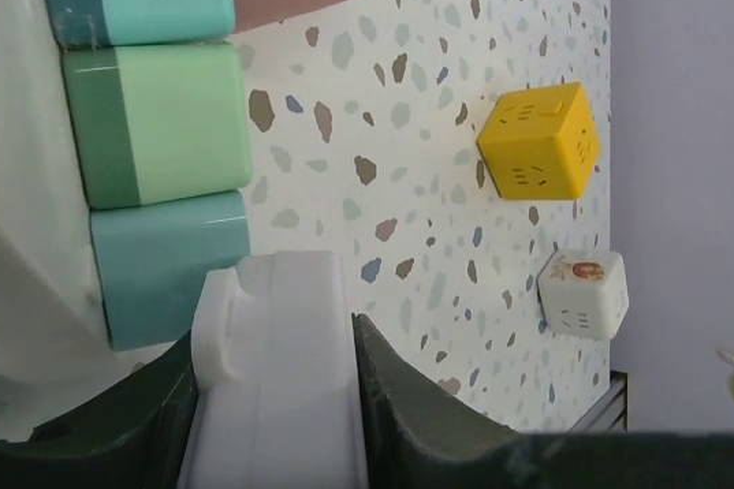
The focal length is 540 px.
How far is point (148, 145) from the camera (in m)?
0.137
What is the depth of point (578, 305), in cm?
44.3
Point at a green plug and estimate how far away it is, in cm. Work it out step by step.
Location: (161, 129)
Edges: (149, 45), (166, 201)
Size in pixels = √((166 − 149)² + (201 − 45)²) = 157 px
Actual size ≈ 4.0 cm
Distance from the camera = focal length × actual size / size in pixels = 540 × 4.0 / 157 = 13.8 cm
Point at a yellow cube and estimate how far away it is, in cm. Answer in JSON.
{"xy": [539, 142], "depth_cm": 35.2}
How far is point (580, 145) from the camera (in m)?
0.365
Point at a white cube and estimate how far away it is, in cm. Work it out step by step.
Location: (584, 292)
Edges: (539, 294), (628, 294)
Size in pixels = 628 − 539 = 89 px
Actual size ≈ 7.4 cm
Distance from the camera = focal length × actual size / size in pixels = 540 × 7.4 / 89 = 44.9 cm
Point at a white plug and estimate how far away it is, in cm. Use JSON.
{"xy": [276, 437], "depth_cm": 8.4}
